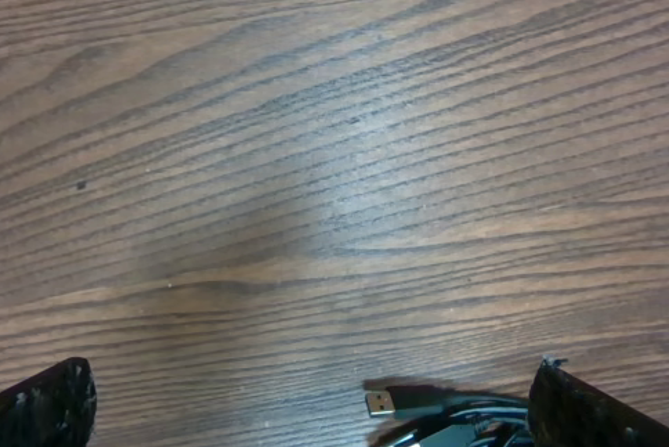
**Question:** Report the distance the plugs near (394, 402) lies ahead of the fingertips along the gripper's heading. Answer in a sentence.
**Answer:** Along the gripper's pointing direction, the plugs near (394, 402) lie ahead of the fingertips by 9.9 centimeters.

**Question:** How should I move, left or right, to get my gripper in line with the plugs near (394, 402)? Answer in a sentence.
**Answer:** Aligning the TCP with the plugs near (394, 402) requires a shift to the right.

**Question:** How much up or down, in gripper terms, separates the jaws' aim from the plugs near (394, 402)? Answer in a sentence.
**Answer:** In the eye-in-hand camera, the up/down gap between the gripper's aim and the plugs near (394, 402) is 11.2 centimeters down.

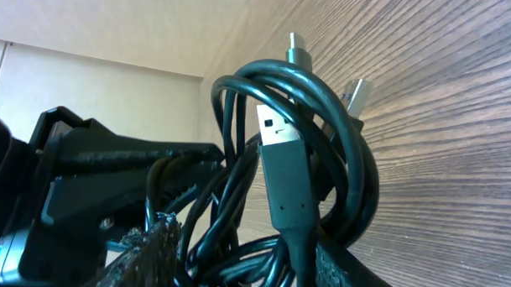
**Question:** Report the distance the USB plug near (280, 156) lies ahead of the fingertips along the gripper's heading. Answer in a sentence.
**Answer:** Along the gripper's pointing direction, the USB plug near (280, 156) lies ahead of the fingertips by 0.6 centimeters.

**Question:** How should I move, left or right, to get my gripper in line with the USB plug near (280, 156)? Answer in a sentence.
**Answer:** Aligning the TCP with the USB plug near (280, 156) requires a shift to the right.

**Question:** How much up or down, in gripper terms, separates the jaws' aim from the USB plug near (280, 156)? Answer in a sentence.
**Answer:** In the eye-in-hand camera, the up/down gap between the gripper's aim and the USB plug near (280, 156) is 2.8 centimeters up.

